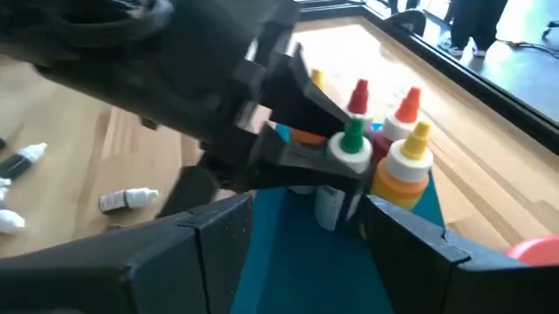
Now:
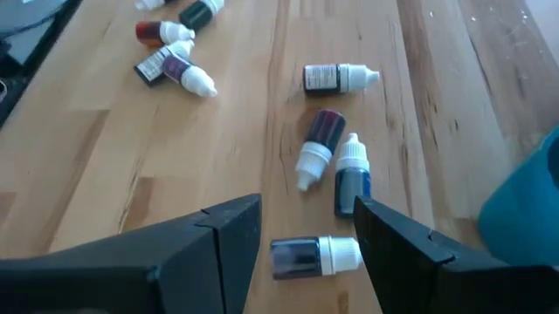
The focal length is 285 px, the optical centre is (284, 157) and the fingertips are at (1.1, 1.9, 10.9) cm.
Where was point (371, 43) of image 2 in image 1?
[159, 168]
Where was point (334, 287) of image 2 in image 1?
out of view
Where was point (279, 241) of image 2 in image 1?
out of view
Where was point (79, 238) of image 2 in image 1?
out of view
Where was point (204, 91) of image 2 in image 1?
[12, 229]
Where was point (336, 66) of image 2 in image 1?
[124, 192]
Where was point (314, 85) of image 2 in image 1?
[107, 208]
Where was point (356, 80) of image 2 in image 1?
[139, 198]
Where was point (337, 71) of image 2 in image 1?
[124, 195]
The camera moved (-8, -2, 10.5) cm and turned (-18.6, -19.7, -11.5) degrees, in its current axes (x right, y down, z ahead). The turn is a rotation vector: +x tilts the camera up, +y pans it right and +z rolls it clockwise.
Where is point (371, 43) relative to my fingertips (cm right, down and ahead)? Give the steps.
Same point in image 1: (159, 168)
Lens distortion: small
With the camera's turn undone = (159, 168) rotated by (18.6, 19.7, 11.5) degrees = (270, 61)
Disparity in x = 270 - 371 = -101 px
Pixels from centre = 270 - 284 = -14 px
Depth = (focal length * move right - pixels from centre * move ahead) / disparity = (285 * (-8) - (-14) * 10.5) / (-101) = (-2280 - (-147)) / (-101) = -2133 / (-101) = 21.1 cm
Right of the camera = (x - centre x) * depth / focal length = (371 - 284) * 21.1 / 285 = 6.4 cm
Down from the camera = (y - centre y) * depth / focal length = (43 - 157) * 21.1 / 285 = -8.4 cm
From the fingertips = (right, down, depth) - fingertips = (6.4, -8.4, 21.1) - (1.1, 1.9, 10.9) = (5.3, -10.3, 10.2) cm
Between the fingers? no
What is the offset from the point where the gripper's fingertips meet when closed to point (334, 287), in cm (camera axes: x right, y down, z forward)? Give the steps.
Same point in image 1: out of view, so can't triangulate
Depth ~ 13.8 cm
Right of the camera = (x - centre x) * depth / focal length = (334 - 284) * 13.8 / 285 = 2.4 cm
Down from the camera = (y - centre y) * depth / focal length = (287 - 157) * 13.8 / 285 = 6.3 cm
From the fingertips = (right, down, depth) - fingertips = (2.4, 6.3, 13.8) - (1.1, 1.9, 10.9) = (1.3, 4.4, 2.9) cm
Between the fingers? no
